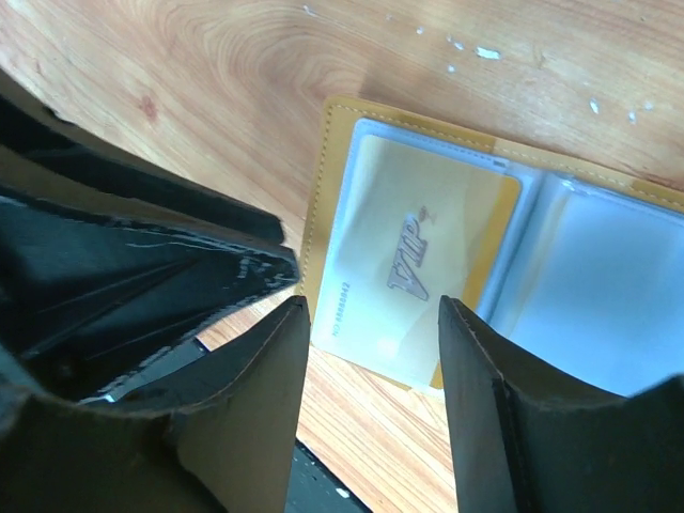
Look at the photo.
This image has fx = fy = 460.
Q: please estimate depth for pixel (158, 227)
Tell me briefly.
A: Looks like 0.129 metres.
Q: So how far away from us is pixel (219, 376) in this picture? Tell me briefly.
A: Approximately 0.084 metres.
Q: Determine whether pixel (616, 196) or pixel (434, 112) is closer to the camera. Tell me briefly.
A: Pixel (616, 196), by the look of it.
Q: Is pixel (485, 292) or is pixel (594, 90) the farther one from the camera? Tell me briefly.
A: Pixel (485, 292) is further away.
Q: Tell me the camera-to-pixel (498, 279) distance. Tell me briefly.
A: Around 0.151 metres.
